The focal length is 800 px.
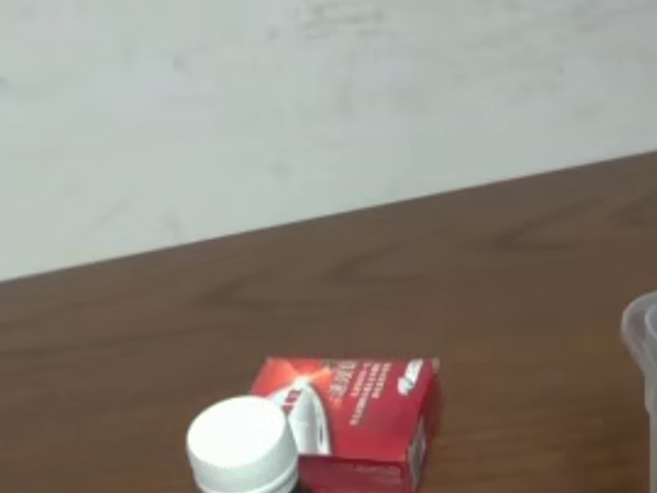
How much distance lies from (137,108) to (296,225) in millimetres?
143

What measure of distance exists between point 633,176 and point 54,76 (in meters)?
0.420

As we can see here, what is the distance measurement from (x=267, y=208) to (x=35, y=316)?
0.184m

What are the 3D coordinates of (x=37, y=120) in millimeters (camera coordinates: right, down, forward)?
(-201, -86, 561)

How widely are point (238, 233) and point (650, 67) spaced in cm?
33.0

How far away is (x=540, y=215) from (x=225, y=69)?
24.2 centimetres

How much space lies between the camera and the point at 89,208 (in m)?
0.592

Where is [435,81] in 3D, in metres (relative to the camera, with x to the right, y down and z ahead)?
(0.077, -0.117, 0.582)

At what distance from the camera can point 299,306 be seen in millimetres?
502

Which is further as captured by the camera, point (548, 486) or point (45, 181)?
point (45, 181)

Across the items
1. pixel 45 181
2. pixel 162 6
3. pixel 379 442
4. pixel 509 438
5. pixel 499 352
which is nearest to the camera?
pixel 379 442

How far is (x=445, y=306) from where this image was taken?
47.3 centimetres

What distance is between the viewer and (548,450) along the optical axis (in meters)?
0.347

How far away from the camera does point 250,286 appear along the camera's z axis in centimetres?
53.7

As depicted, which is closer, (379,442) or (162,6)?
(379,442)

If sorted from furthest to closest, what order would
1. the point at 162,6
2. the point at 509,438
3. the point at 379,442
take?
the point at 162,6 > the point at 509,438 > the point at 379,442

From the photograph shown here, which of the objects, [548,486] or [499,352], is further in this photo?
[499,352]

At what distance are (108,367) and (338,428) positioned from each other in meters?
0.193

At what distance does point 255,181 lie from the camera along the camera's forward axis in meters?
0.597

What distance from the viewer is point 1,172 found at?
574mm

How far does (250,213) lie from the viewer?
23.89 inches

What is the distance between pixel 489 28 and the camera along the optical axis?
571mm

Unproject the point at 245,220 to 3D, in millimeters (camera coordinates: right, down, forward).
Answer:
(-63, -18, 610)
